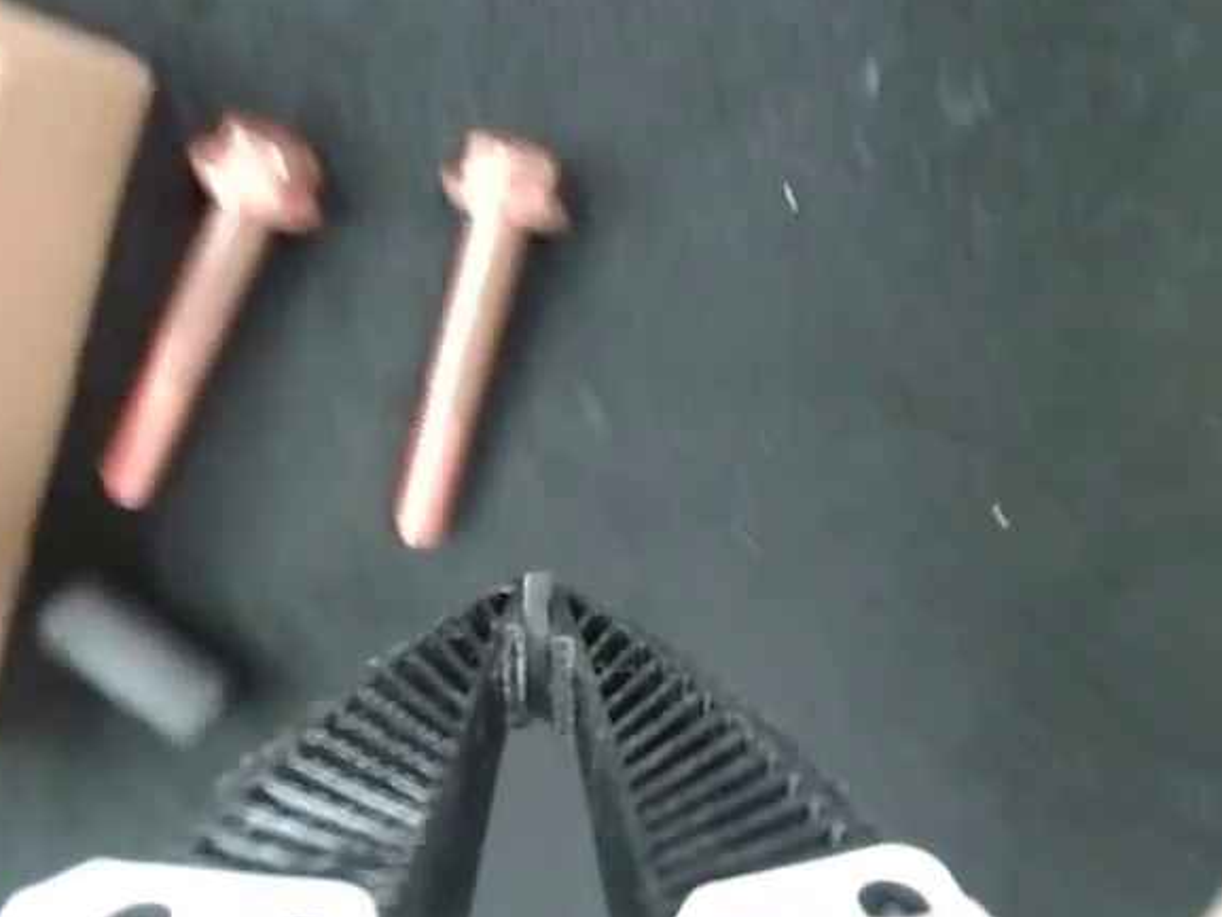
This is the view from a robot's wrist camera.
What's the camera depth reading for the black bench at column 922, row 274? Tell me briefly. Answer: About 6in.
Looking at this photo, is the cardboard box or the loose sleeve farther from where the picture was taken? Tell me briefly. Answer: The loose sleeve, by depth.
